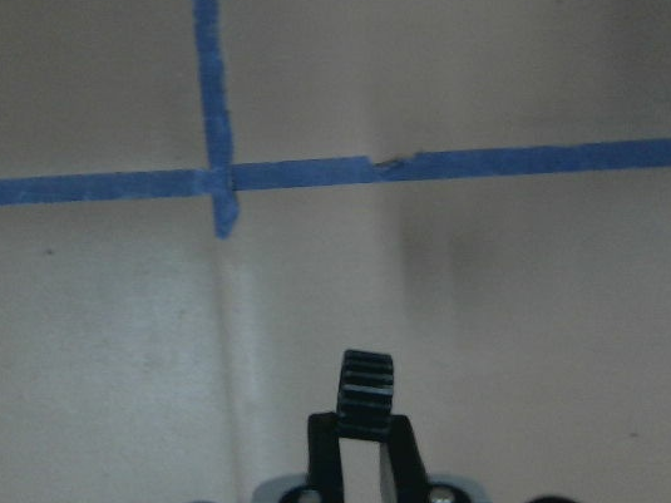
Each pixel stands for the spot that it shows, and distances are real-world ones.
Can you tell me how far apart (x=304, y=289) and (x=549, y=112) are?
110 millimetres

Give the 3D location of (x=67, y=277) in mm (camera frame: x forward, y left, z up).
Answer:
(223, 104, -10)

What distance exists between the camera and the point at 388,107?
20.9 centimetres

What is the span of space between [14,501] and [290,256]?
0.160 m

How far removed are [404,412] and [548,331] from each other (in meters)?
0.064

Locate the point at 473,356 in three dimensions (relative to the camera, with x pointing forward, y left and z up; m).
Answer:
(0.229, -0.053, -0.041)

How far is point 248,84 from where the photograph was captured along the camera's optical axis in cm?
20.8

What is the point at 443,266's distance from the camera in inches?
8.71

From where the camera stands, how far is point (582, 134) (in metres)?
0.211

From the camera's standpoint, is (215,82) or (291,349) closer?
(215,82)

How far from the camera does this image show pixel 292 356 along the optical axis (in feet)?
0.752

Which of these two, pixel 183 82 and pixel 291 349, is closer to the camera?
pixel 183 82

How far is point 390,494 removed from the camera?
5.11 inches

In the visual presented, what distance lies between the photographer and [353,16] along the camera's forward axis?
0.203 meters

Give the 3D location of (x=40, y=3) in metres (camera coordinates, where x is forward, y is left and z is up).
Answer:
(0.202, 0.105, 0.089)

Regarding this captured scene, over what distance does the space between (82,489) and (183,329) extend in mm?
85

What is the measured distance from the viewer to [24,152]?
213 mm

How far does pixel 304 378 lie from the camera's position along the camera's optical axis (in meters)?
0.231

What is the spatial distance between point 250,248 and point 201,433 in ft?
0.261

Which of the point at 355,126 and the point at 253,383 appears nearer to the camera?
the point at 355,126

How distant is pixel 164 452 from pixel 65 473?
44mm
